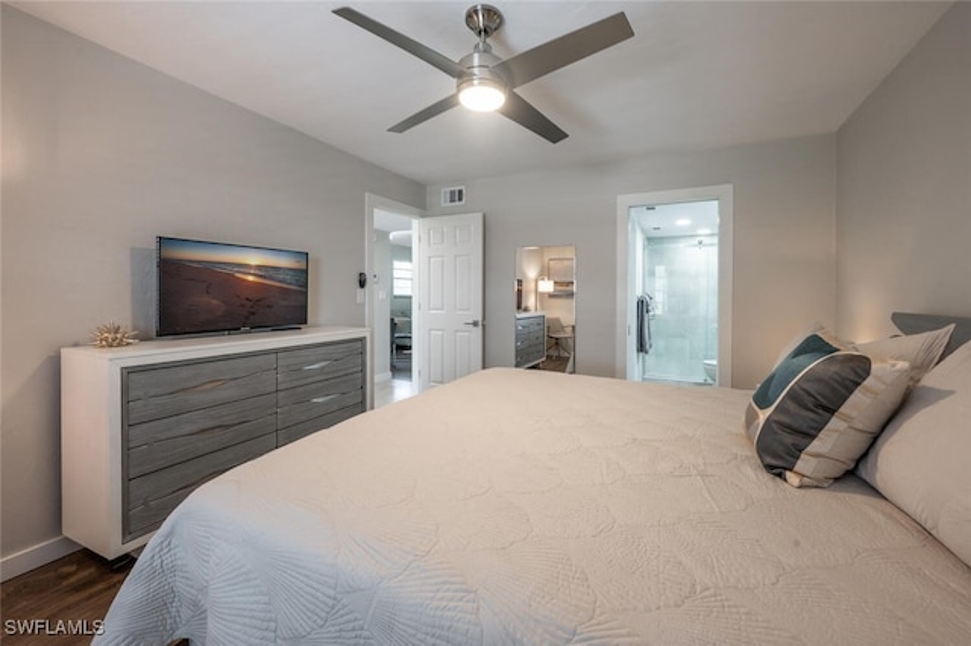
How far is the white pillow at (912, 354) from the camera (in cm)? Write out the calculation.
Opposite edges: (852, 347), (955, 325)
Real size ≈ 32.8 cm
Size in pixels = √((955 − 852)² + (347 − 325)²) = 105 px
Focal length ≈ 410 px
Distance = focal length × real size ÷ size in pixels = 410 × 32.8 ÷ 105 = 128.1 cm
